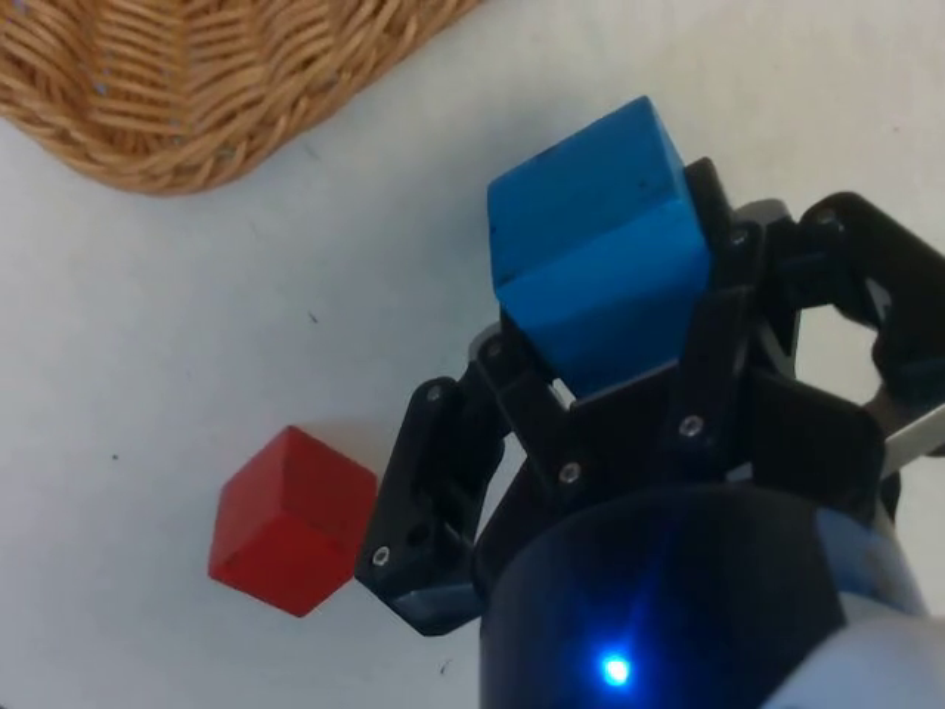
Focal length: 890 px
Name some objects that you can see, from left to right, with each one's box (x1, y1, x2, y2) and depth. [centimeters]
1. wicker basket: [0, 0, 480, 195], 24.7 cm
2. red cube: [210, 427, 377, 617], 35.1 cm

